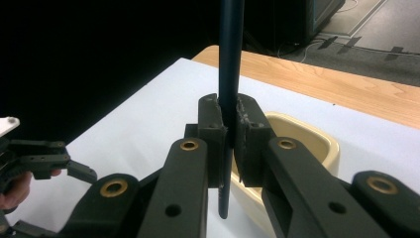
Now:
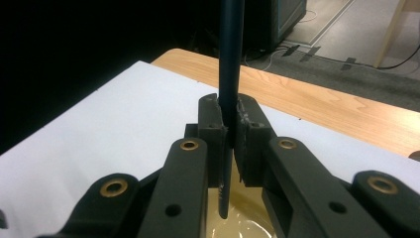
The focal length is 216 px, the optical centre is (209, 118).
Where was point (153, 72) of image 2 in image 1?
[194, 68]
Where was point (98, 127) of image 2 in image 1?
[150, 115]
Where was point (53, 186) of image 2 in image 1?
[118, 162]
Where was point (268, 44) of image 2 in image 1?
[303, 37]
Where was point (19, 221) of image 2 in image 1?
hidden
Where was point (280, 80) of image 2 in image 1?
[315, 70]
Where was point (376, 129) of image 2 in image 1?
[415, 113]
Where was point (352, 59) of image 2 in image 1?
[398, 49]
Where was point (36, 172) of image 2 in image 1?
[103, 151]
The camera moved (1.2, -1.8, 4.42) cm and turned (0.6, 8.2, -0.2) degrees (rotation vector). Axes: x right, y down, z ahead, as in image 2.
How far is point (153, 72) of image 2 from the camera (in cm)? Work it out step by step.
In image 1: (194, 68)
Lens distortion: small
Without the rotation = (194, 68) rotated by (-0.6, -8.2, 0.2) degrees = (163, 69)
Shift in x = 163 - 153 = 10 px
Pixels from centre = 163 - 209 = -46 px
Depth = (focal length · move right - pixels from centre · move ahead) / shift = (216 · 1.2 - (-46) · 4.42) / 10 = (259.2 - (-203.32)) / 10 = 462.52 / 10 = 46.3 cm
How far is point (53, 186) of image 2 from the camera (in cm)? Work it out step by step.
In image 1: (118, 162)
Lens distortion: small
Without the rotation = (118, 162) rotated by (-0.6, -8.2, 0.2) degrees = (79, 167)
Shift in x = 79 - 53 = 26 px
Pixels from centre = 79 - 209 = -130 px
Depth = (focal length · move right - pixels from centre · move ahead) / shift = (216 · 1.2 - (-130) · 4.42) / 26 = (259.2 - (-574.6)) / 26 = 833.8 / 26 = 32.1 cm
